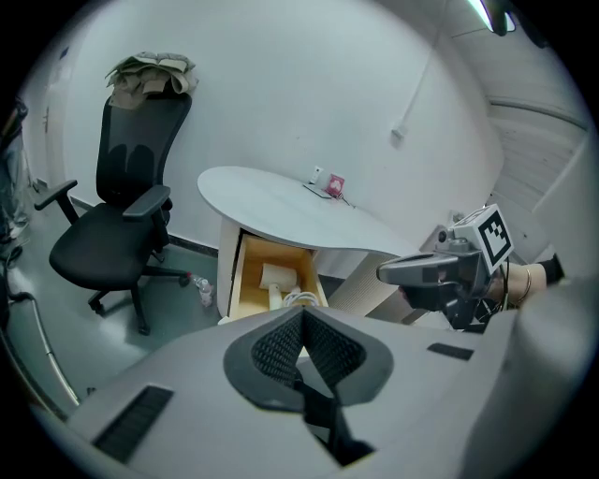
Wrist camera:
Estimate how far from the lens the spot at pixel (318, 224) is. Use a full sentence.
The spot at pixel (318, 224) lies at roughly 0.370 m from the camera.
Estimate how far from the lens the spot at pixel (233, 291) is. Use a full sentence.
The spot at pixel (233, 291) lies at roughly 0.260 m from the camera.
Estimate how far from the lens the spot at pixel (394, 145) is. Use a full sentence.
The spot at pixel (394, 145) lies at roughly 0.687 m from the camera.
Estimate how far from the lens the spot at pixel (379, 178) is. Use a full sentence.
The spot at pixel (379, 178) lies at roughly 0.800 m from the camera.
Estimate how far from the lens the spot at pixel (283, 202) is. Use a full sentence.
The spot at pixel (283, 202) lies at roughly 0.393 m from the camera.
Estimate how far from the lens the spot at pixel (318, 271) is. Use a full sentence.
The spot at pixel (318, 271) lies at roughly 1.213 m from the camera.
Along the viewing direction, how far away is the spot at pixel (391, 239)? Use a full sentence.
The distance from the camera to the spot at pixel (391, 239) is 0.619 m.
